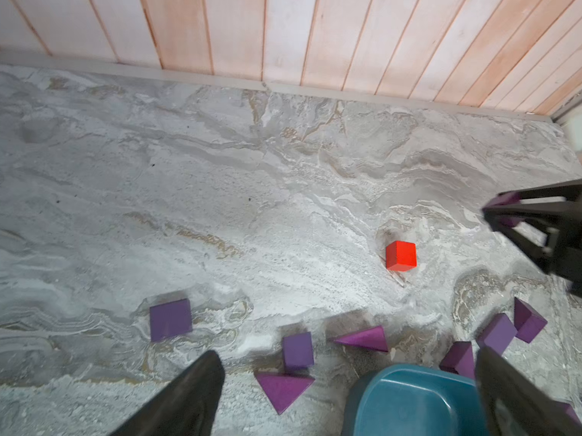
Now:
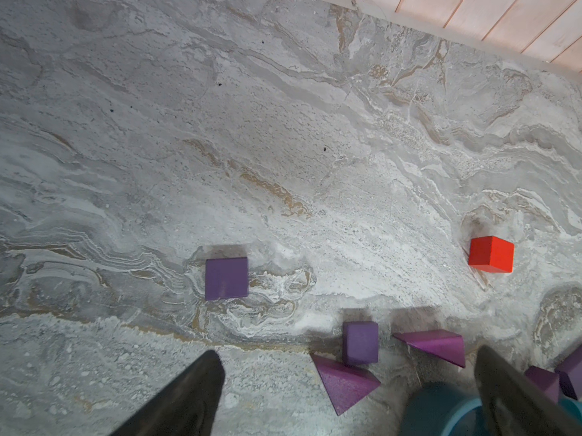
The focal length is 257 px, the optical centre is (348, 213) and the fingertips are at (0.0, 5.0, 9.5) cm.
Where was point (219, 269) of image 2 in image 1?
[162, 314]
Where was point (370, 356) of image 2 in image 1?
[306, 361]
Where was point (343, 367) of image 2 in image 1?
[285, 376]
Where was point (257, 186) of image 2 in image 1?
[193, 239]
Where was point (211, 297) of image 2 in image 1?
[157, 339]
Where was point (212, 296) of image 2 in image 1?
[158, 338]
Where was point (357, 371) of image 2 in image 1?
[297, 377]
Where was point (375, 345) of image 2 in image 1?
[310, 350]
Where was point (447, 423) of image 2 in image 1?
[363, 393]
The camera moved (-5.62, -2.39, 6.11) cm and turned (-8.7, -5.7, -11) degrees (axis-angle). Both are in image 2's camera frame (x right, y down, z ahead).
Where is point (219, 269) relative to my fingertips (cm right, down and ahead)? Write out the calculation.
Same point in image 1: (162, 314)
Lens distortion: small, but non-square pixels can throw off triangulation
Estimated depth ≈ 19.7 cm
Right of the camera ≈ -9.9 cm
Down from the camera ≈ 4.0 cm
Offset = (right, down, depth) − fingertips = (-9.9, 4.0, 19.7) − (0.0, 5.0, 9.5) = (-9.9, -1.0, 10.2) cm
Between the fingers? no
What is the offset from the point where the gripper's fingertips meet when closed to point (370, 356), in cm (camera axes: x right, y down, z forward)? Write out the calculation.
Same point in image 1: (306, 361)
Lens distortion: small
With the camera's turn undone = (306, 361) rotated by (8.7, 5.7, 11) degrees = (312, 304)
Disparity in x = 312 − 370 = -58 px
Pixels from centre = 312 − 348 = -36 px
Depth = (focal length × move right − pixels from centre × move ahead) ÷ disparity = (257 × (-5.62) − (-36) × 6.11) ÷ (-58) = (-1444.34 − (-219.96)) ÷ (-58) = -1224.38 ÷ (-58) = 21.1 cm
Right of the camera ≈ 1.8 cm
Down from the camera ≈ 11.1 cm
Offset = (right, down, depth) − fingertips = (1.8, 11.1, 21.1) − (0.0, 5.0, 9.5) = (1.8, 6.1, 11.6) cm
Between the fingers? no
